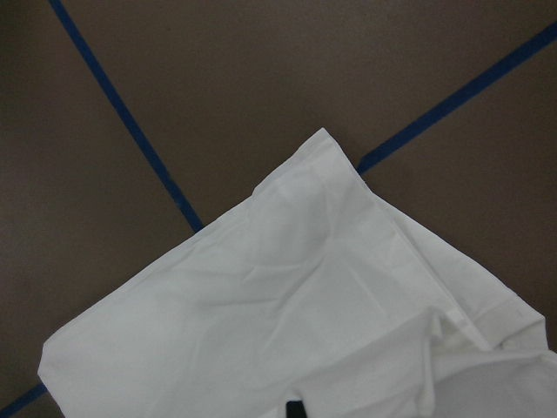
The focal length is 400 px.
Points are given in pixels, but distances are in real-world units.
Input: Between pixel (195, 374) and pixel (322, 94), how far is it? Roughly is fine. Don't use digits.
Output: Two hundred forty-one millimetres.
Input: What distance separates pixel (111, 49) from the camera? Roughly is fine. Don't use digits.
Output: Three hundred forty-two millimetres.
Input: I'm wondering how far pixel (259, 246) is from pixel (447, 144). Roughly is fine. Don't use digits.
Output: One hundred fifty-four millimetres.
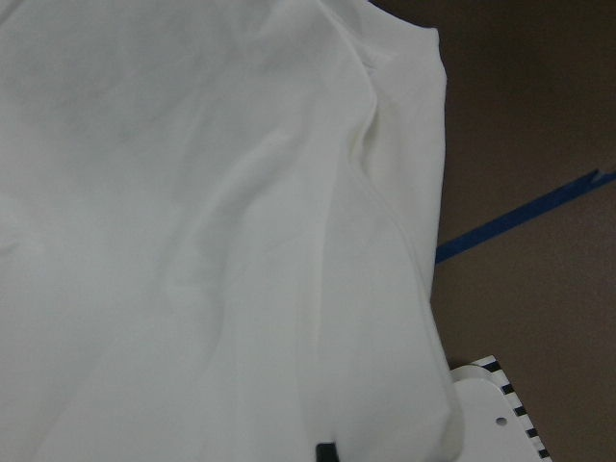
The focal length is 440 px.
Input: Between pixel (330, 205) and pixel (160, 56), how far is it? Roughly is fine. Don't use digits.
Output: One hundred thirty-six millimetres.
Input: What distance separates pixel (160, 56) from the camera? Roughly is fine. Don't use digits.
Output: Two hundred sixty-six millimetres.
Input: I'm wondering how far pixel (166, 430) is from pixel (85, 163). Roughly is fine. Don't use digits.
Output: One hundred eighty millimetres.
